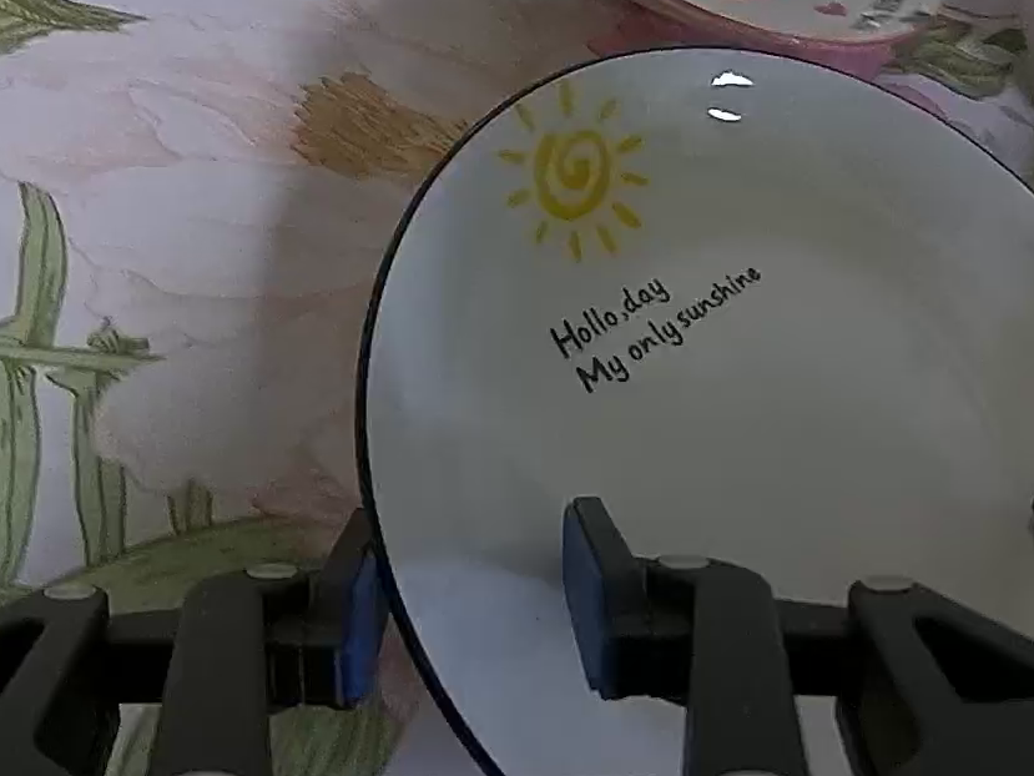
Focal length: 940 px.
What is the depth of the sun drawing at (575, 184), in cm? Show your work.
Real span ≈ 3.6 cm
Opposite edges: (559, 82), (587, 252)
Apparent span = √((587 − 559)² + (252 − 82)²) = 172 px
Distance = focal length × real span ÷ apparent span = 940 × 3.6 ÷ 172 = 19.7 cm
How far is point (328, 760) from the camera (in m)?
0.168
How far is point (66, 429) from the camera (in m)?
0.184
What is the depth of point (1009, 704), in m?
0.066
